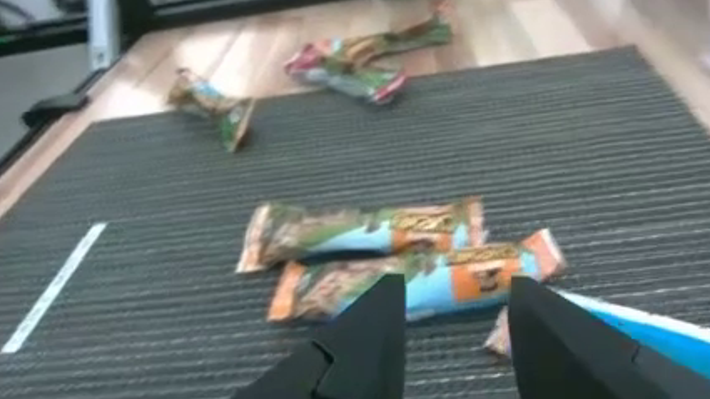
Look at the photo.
Q1. What's the range from the camera to the blue bar at (707, 358)?
A) 12.4 inches B) 7.0 inches
A1. B) 7.0 inches

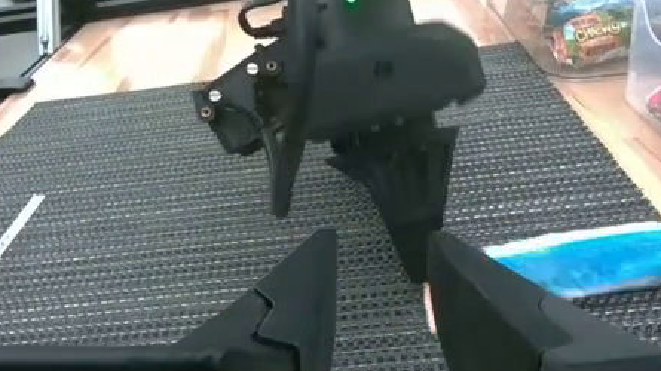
Q2. What's the range from the camera to the glossy bright blue granola bar at (591, 260)?
A) 38.6 inches B) 82.2 inches C) 18.2 inches D) 8.5 inches
A2. D) 8.5 inches

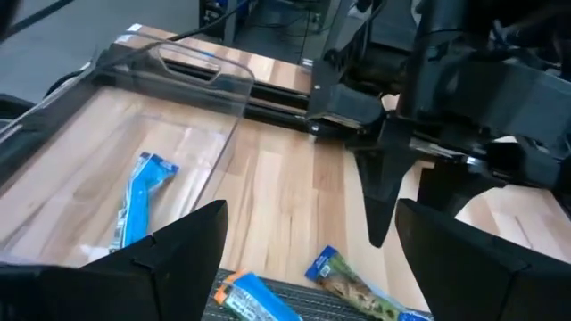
Q3. What's the range from the camera to the point at (172, 59)?
A) 24.2 inches B) 17.1 inches
A3. B) 17.1 inches

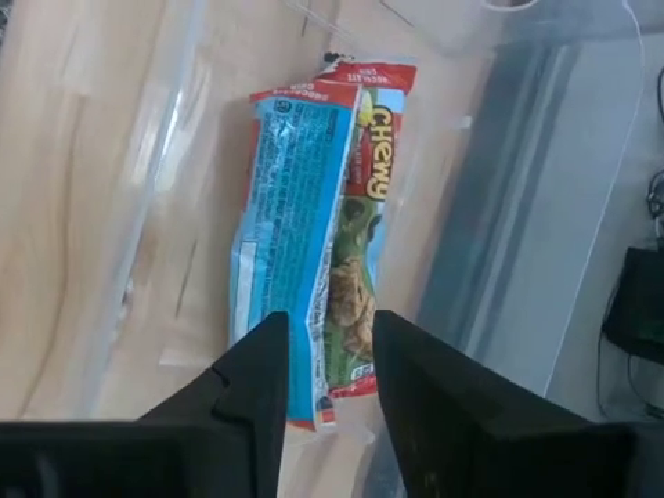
Q4. What's the range from the camera to the blue granola bar at (287, 220)?
A) 5.9 inches B) 12.1 inches
A4. A) 5.9 inches

